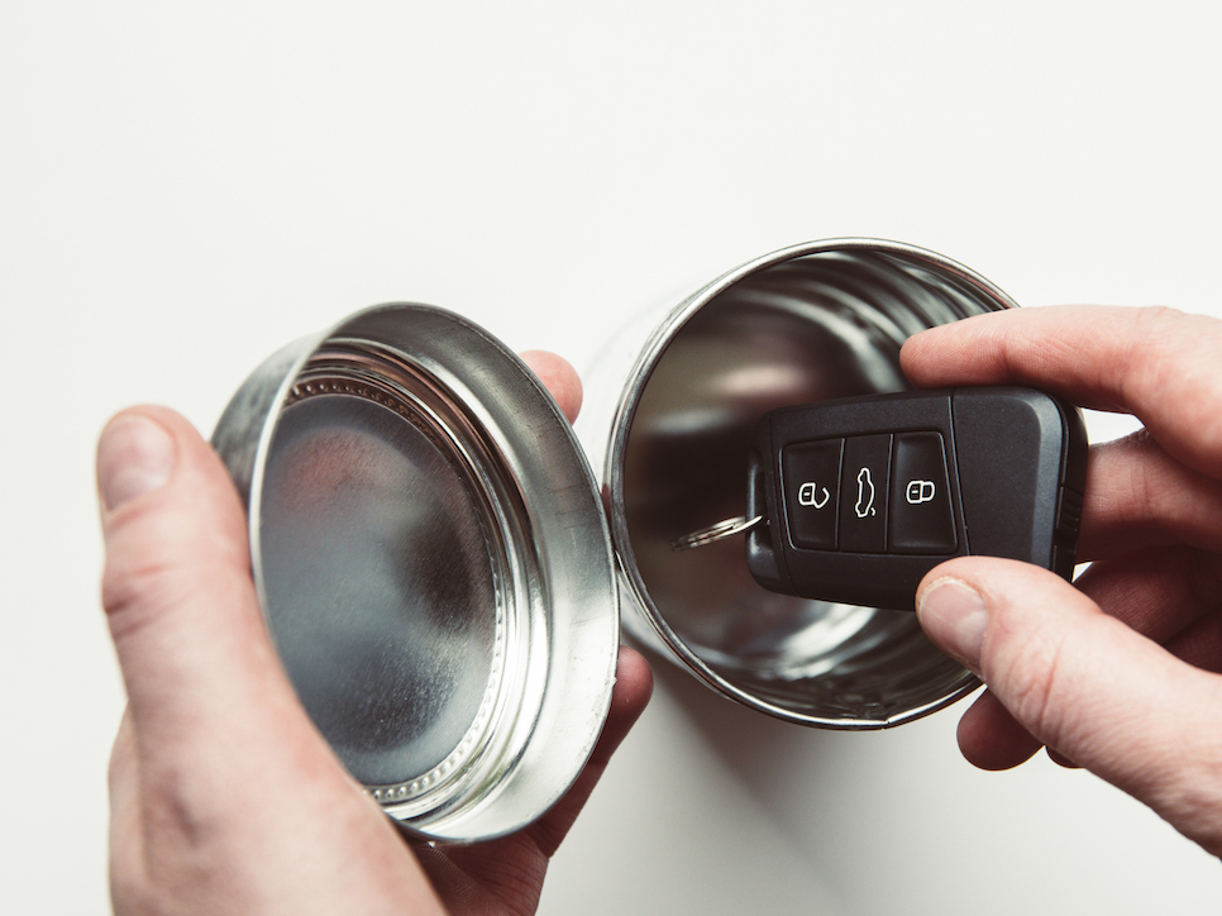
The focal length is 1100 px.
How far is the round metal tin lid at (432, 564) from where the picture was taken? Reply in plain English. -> The depth of the round metal tin lid at (432, 564) is 207 mm.
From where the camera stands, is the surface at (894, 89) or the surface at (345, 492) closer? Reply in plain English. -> The nearer to the camera, of the surface at (894, 89) and the surface at (345, 492), is the surface at (345, 492).
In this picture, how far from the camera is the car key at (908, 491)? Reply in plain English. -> The car key at (908, 491) lies at roughly 214 mm from the camera.
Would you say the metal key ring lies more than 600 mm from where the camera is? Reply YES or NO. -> NO
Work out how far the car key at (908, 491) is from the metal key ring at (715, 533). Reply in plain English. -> distance from the car key at (908, 491) to the metal key ring at (715, 533) is roughly 49 mm
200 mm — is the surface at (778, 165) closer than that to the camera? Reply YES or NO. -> NO
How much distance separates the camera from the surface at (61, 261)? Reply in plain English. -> The camera is separated from the surface at (61, 261) by 234 mm.
